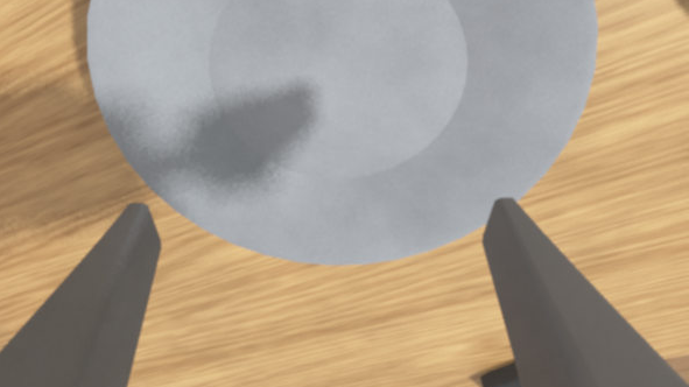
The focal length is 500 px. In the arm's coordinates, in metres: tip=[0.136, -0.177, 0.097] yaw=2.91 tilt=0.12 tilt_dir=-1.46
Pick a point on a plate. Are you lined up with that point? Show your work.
Plate: pixel (342, 54)
Going straight down, the gripper lands at: (327, 78)
Gap right in the image ≈ 0.005 m
Gap up in the image ≈ 0.009 m
Image right, in the arm's axes = (cos(yaw), sin(yaw)) = (cos(2.91), sin(2.91)) = (-0.973, 0.230)
Image up, in the arm's axes = (-sin(yaw), cos(yaw)) = (-0.230, -0.973)
Move = gap right × image right + gap up × image up = 0.005 × (-0.973, 0.230) + 0.009 × (-0.230, -0.973) = (-0.007, -0.008) m
Goal = tip + move = (0.136, -0.177) + (-0.007, -0.008) = (0.129, -0.185) m
Distance to move = √((-0.007)² + (-0.008)²) = 0.011 m
Lined up (within 0.02 m)? 0.011 < 0.02, so yes
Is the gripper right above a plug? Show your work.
Plug: pixel (503, 384)
Going straight down, the gripper lands at: (327, 78)
Gap right in the image ≈ 0.099 m
Gap up in the image ≈ -0.187 m
Image right, in the arm's axes = (cos(yaw), sin(yaw)) = (cos(2.91), sin(2.91)) = (-0.973, 0.230)
Image up, in the arm's axes = (-sin(yaw), cos(yaw)) = (-0.230, -0.973)
Move = gap right × image right + gap up × image up = 0.099 × (-0.973, 0.230) + (-0.187) × (-0.230, -0.973) = (-0.053, 0.205) m
Goal = tip + move = (0.136, -0.177) + (-0.053, 0.205) = (0.083, 0.028) m
Distance to move = √((-0.053)² + 0.205²) = 0.212 m
Lined up (within 0.02 m)? 0.212 ≥ 0.02, so no
